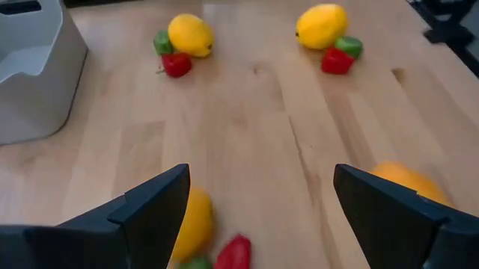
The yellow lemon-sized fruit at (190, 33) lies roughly 26 centimetres from the fingertips.
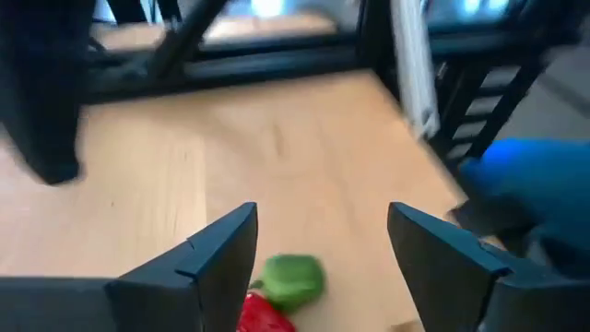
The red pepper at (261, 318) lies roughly 7 centimetres from the fingertips.
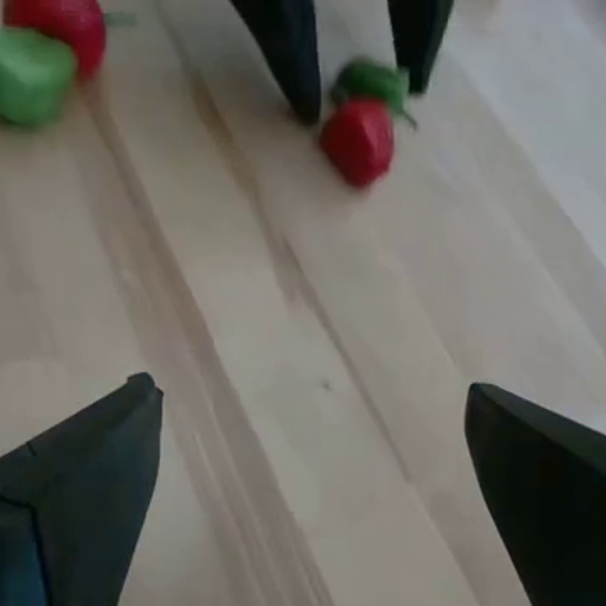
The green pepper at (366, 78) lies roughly 20 centimetres from the fingertips.
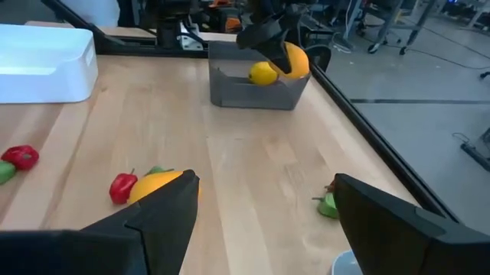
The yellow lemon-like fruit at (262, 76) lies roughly 43 centimetres from the fingertips.
